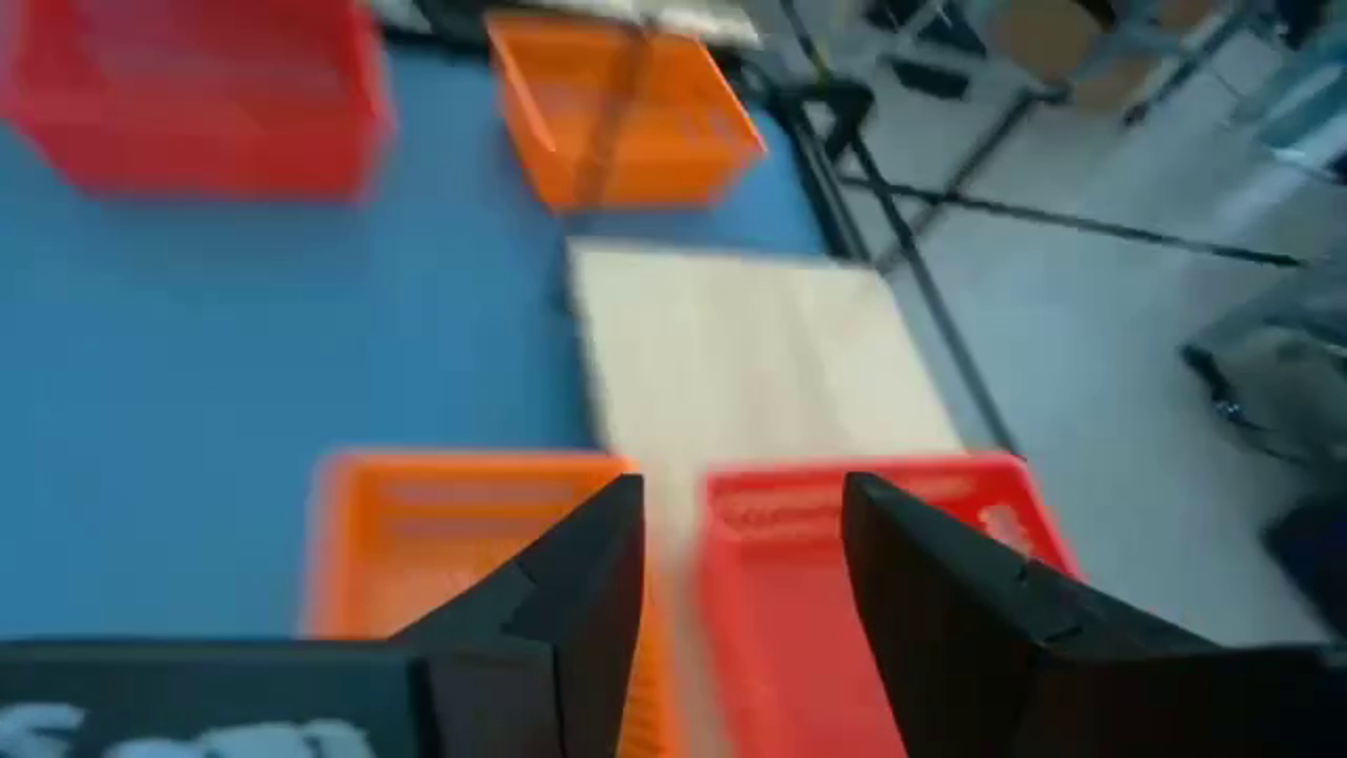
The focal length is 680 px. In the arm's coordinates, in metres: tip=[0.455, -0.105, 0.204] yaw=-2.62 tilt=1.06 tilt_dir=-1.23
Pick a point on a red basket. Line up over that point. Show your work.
Red basket: pixel (796, 676)
Where the gripper would land: (542, 738)
Gap right in the picture ≈ 0.089 m
Gap up in the picture ≈ 0.020 m
Picture right, in the arm's axes = (cos(yaw), sin(yaw)) = (cos(-2.62), sin(-2.62)) = (-0.867, -0.498)
Picture up, in the arm's axes = (-sin(yaw), cos(yaw)) = (0.498, -0.867)
Move = gap right × picture right + gap up × picture up = 0.089 × (-0.867, -0.498) + 0.020 × (0.498, -0.867) = (-0.067, -0.062) m
Goal = tip + move = (0.455, -0.105) + (-0.067, -0.062) = (0.388, -0.167) m
Length of the move = √((-0.067)² + (-0.062)²) = 0.091 m
Lined up before the move (within 0.02 m)? 0.091 ≥ 0.02, so no
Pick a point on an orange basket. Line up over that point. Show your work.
Orange basket: pixel (539, 51)
Where the gripper would land: (542, 738)
Gap right in the picture ≈ -0.060 m
Gap up in the picture ≈ 0.382 m
Picture right, in the arm's axes = (cos(yaw), sin(yaw)) = (cos(-2.62), sin(-2.62)) = (-0.867, -0.498)
Picture up, in the arm's axes = (-sin(yaw), cos(yaw)) = (0.498, -0.867)
Move = gap right × picture right + gap up × picture up = -0.060 × (-0.867, -0.498) + 0.382 × (0.498, -0.867) = (0.242, -0.301) m
Goal = tip + move = (0.455, -0.105) + (0.242, -0.301) = (0.697, -0.406) m
Length of the move = √(0.242² + (-0.301)²) = 0.386 m
Lined up before the move (within 0.02 m)? 0.386 ≥ 0.02, so no
